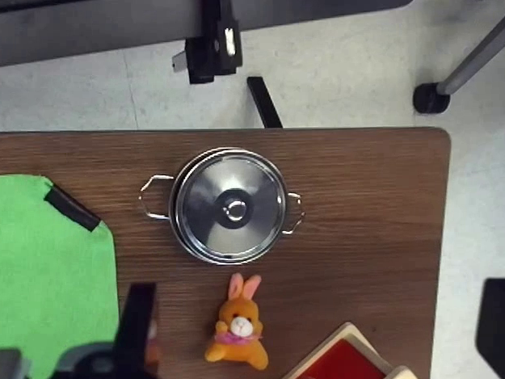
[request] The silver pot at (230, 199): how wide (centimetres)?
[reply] 10 cm.
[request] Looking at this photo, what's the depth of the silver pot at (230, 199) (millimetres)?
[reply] 502 mm.
